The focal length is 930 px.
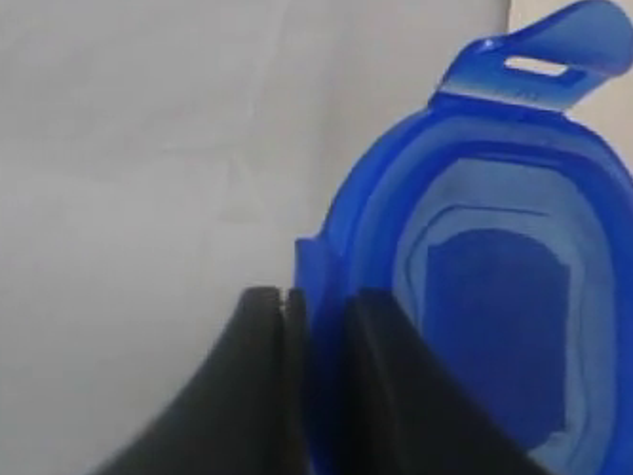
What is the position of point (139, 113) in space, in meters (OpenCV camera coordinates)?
(-0.104, -0.073, 0.548)

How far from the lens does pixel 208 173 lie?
0.56 meters

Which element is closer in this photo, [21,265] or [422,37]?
[21,265]

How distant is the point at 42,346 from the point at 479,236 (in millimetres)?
412

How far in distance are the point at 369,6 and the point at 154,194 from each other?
0.19 m

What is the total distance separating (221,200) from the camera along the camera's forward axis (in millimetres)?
565

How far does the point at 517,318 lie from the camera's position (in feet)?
0.55

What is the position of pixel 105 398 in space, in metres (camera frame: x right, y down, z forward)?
(-0.118, 0.089, 0.541)

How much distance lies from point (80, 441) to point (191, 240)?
12.6 centimetres

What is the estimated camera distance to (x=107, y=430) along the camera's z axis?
1.774ft

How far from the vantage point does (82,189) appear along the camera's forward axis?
1.762ft

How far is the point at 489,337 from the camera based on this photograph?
0.537ft

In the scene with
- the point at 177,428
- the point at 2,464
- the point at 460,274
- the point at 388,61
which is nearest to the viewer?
the point at 177,428

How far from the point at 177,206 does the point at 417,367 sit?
0.47 metres

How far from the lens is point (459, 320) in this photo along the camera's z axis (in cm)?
16.1

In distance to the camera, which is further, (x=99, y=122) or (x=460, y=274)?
(x=99, y=122)

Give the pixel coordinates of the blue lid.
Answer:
[508, 291]

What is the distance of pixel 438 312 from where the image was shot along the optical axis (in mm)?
159
